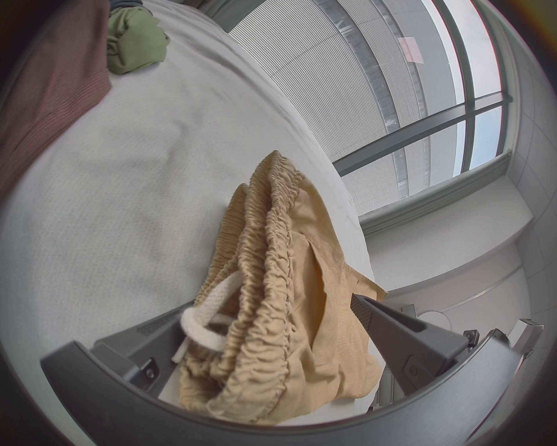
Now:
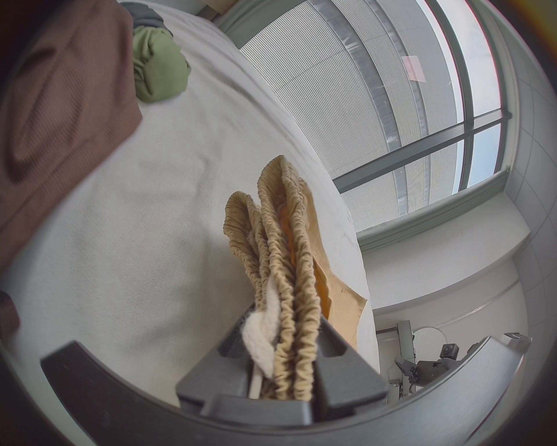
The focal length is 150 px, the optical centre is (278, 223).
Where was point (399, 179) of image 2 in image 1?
[399, 163]
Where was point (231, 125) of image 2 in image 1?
[216, 96]
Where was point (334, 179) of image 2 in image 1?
[334, 162]
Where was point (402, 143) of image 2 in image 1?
[401, 125]
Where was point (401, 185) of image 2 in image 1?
[401, 169]
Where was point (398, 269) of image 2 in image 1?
[401, 253]
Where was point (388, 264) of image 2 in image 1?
[390, 249]
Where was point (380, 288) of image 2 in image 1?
[383, 272]
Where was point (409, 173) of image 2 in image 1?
[409, 155]
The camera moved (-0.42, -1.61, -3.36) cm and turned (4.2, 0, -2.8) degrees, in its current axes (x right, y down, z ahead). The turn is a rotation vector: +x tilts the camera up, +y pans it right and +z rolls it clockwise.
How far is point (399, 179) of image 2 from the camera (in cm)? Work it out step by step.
Same point in image 1: (399, 163)
Lens distortion: too large to triangulate
Depth by eye: about 118.0 cm
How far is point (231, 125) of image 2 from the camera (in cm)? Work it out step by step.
Same point in image 1: (216, 96)
Lens distortion: too large to triangulate
Depth by eye: about 21.6 cm
